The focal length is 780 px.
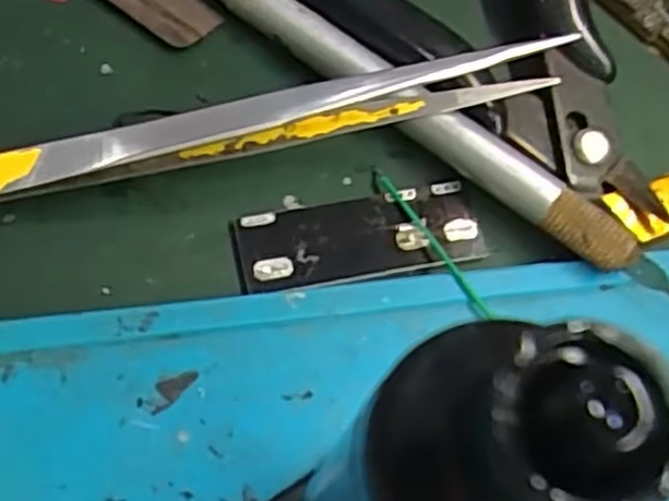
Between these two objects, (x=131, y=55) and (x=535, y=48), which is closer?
(x=535, y=48)

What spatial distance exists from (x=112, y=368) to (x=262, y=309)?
2.6 cm

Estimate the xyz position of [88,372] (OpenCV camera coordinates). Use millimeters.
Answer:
(-40, 20, 124)

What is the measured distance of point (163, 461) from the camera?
0.121 metres

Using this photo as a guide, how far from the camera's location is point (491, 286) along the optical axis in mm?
139

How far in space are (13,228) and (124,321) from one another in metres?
0.029

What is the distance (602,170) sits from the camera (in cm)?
14.9

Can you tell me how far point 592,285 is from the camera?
0.142m

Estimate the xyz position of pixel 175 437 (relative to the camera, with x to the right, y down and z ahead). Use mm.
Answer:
(-25, 30, 122)

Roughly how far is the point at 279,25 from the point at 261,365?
67 millimetres

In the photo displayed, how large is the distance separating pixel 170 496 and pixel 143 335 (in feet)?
0.086

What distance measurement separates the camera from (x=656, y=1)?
0.551 feet

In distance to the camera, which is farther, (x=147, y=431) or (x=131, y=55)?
(x=131, y=55)

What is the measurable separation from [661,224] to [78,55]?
0.116m

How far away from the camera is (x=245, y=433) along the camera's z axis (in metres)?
0.124

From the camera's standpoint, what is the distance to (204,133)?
130mm

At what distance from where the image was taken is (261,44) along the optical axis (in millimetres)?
154

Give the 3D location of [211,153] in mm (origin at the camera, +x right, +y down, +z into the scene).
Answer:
(-22, -17, 135)

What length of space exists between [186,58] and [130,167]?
0.032 meters

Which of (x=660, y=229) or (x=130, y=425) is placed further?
(x=660, y=229)

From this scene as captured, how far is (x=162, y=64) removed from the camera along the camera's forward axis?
0.153 metres
